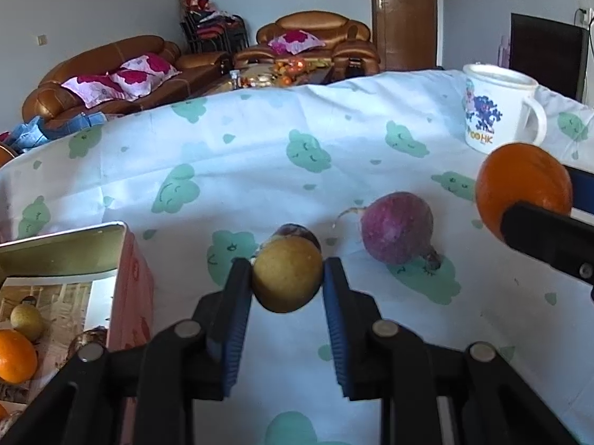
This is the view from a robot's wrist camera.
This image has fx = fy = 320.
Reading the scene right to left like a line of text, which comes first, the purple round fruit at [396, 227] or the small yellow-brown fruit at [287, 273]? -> The purple round fruit
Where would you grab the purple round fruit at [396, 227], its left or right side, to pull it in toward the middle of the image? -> Left
